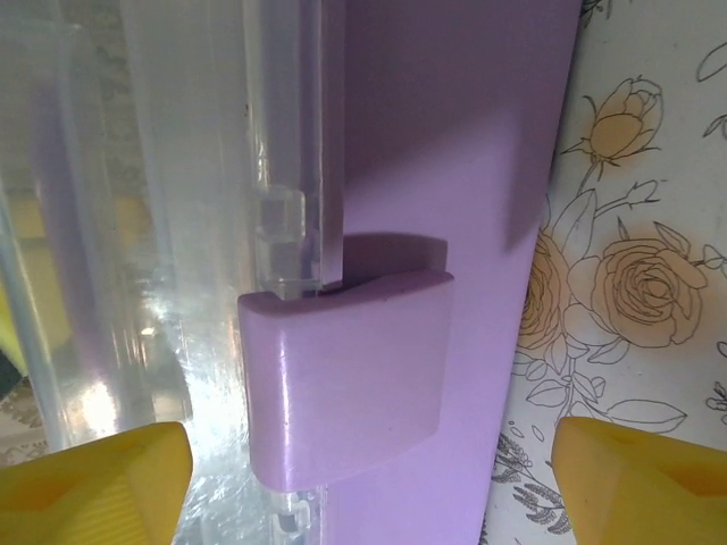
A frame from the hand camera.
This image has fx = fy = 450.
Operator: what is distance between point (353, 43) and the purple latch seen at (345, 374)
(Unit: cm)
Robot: 6.1
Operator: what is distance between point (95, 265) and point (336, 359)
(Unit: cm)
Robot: 5.3
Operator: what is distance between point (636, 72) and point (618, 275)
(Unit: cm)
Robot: 4.7
